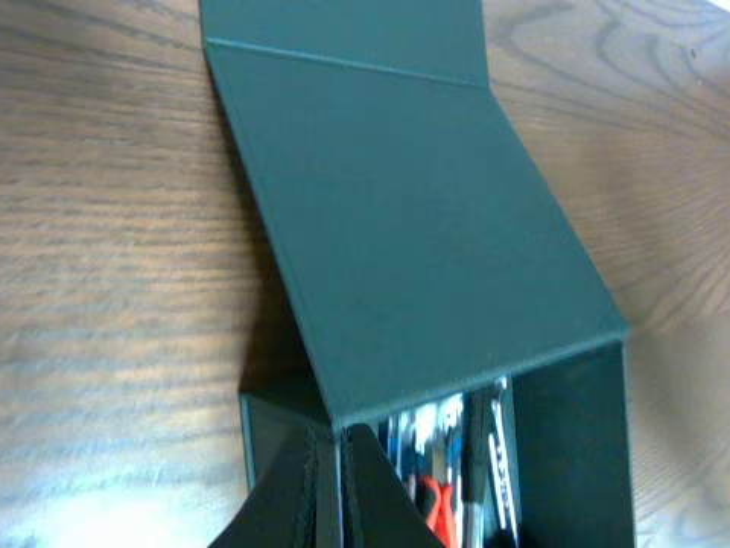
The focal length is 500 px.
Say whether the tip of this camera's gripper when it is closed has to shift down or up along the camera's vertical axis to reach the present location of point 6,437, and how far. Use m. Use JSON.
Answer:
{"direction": "down", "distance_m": 0.027}

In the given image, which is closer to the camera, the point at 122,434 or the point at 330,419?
the point at 330,419

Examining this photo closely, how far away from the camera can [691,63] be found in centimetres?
55.3

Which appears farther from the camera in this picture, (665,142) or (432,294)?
(665,142)

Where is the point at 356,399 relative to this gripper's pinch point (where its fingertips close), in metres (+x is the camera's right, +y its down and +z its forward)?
(0.004, 0.010, 0.080)

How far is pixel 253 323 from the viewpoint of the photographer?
236mm

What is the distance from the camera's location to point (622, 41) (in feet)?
1.51

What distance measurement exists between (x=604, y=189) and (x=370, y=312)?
1.068 ft

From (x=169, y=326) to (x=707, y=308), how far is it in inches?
22.65

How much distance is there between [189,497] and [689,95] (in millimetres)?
613

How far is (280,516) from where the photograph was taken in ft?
0.20

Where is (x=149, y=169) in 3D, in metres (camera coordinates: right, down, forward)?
(-0.094, -0.045, 0.208)

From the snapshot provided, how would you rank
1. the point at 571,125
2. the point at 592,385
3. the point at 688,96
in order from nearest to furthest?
1. the point at 592,385
2. the point at 571,125
3. the point at 688,96

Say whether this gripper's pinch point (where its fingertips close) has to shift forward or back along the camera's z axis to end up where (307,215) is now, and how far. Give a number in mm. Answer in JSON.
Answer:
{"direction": "forward", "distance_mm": 111}

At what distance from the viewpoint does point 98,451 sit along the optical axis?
0.19 metres

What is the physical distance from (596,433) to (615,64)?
0.33 meters

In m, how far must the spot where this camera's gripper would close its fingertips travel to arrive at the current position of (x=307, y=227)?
0.12

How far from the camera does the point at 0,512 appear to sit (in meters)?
0.17

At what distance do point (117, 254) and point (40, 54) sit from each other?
8.3cm

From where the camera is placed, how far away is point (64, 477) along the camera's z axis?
7.29 inches

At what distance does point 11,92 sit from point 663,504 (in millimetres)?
593

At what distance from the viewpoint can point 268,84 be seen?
0.23m

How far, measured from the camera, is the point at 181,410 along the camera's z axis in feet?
0.70

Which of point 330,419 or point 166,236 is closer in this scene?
point 330,419

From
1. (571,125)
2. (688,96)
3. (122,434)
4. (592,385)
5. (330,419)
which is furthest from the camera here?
(688,96)

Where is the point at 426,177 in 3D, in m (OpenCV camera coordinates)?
(0.031, -0.050, 0.259)

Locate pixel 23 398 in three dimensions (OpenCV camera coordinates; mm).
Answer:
(-130, 47, 178)
